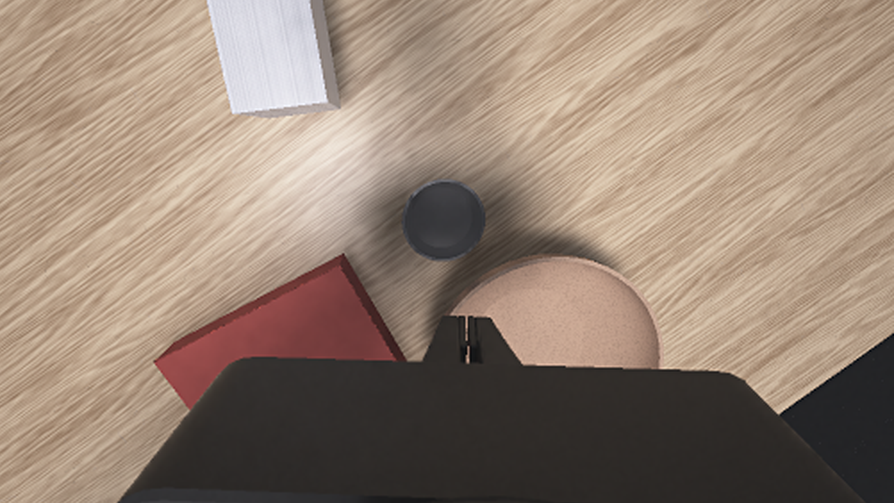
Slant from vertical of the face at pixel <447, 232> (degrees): 90 degrees
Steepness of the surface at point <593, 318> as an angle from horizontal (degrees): 30 degrees
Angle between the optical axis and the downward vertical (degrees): 18 degrees
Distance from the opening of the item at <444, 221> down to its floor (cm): 1 cm
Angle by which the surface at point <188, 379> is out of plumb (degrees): 90 degrees
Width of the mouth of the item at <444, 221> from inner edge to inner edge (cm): 5 cm
